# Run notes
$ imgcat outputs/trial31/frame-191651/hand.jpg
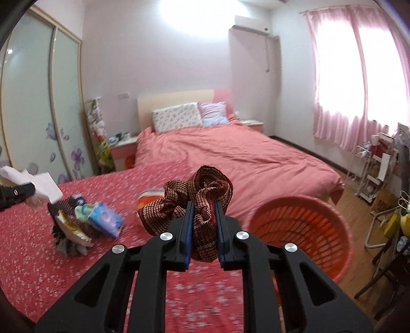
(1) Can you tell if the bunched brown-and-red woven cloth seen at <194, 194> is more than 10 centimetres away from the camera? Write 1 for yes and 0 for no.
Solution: 1
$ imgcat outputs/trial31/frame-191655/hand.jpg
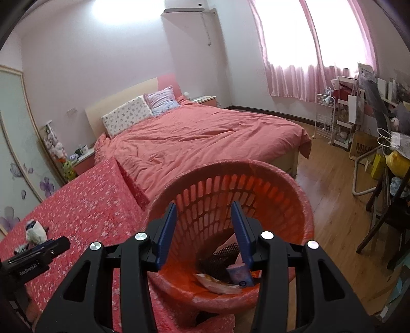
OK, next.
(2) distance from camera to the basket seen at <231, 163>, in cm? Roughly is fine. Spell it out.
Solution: thirty-one centimetres
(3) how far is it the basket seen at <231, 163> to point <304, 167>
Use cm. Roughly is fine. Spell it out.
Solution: one hundred twenty-two centimetres
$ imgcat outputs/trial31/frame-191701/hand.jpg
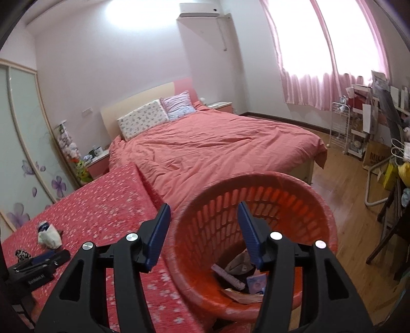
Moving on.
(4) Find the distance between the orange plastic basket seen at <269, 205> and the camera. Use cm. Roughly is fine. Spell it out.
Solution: thirty-three centimetres
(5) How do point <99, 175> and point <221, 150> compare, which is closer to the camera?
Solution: point <221, 150>
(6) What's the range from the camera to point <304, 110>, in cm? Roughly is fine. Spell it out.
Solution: one hundred ninety-three centimetres
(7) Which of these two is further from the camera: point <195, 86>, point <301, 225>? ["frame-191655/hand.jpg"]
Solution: point <195, 86>
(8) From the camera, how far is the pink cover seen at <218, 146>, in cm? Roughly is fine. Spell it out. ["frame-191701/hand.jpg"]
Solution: one hundred six centimetres
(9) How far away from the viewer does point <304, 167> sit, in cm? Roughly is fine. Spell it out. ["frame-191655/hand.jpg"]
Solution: one hundred twenty-one centimetres
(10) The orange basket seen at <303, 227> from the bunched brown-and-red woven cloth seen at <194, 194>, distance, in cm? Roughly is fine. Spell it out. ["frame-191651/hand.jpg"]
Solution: forty centimetres
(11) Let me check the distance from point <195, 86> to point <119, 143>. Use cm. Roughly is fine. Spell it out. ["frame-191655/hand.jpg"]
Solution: one hundred sixty-eight centimetres
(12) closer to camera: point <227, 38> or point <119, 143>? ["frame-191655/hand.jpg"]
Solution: point <119, 143>
